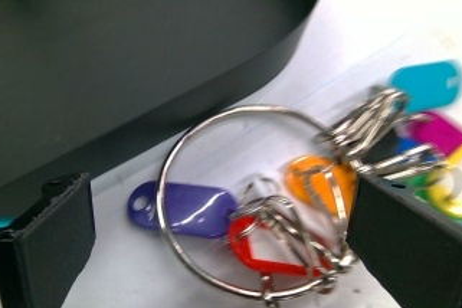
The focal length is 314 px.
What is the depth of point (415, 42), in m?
0.173
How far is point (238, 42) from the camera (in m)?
0.171
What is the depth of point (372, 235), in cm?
8.2
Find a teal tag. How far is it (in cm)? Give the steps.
Position in the image: (427, 81)
Endpoints: (422, 64), (431, 108)
Apparent size = sqrt((431 - 422)^2 + (108 - 64)^2) = 45 px
True size: about 2.1 cm
Depth = focal length * true size / apparent size = 314 * 2.1 / 45 = 14.7 cm
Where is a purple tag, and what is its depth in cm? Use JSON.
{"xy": [185, 209], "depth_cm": 12.8}
